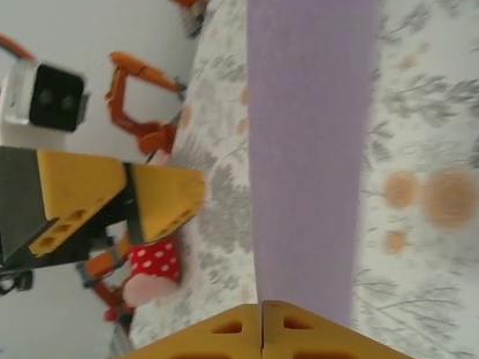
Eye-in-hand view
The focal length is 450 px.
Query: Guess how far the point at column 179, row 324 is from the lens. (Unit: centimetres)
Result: Looks like 60.9cm.
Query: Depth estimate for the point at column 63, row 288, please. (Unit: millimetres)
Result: About 769mm.
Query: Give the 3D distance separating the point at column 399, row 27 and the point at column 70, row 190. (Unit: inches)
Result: 10.9in or so.
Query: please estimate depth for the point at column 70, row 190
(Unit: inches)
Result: Roughly 8.7in.
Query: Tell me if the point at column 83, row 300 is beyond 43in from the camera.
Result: no
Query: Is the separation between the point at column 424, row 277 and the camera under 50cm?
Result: yes
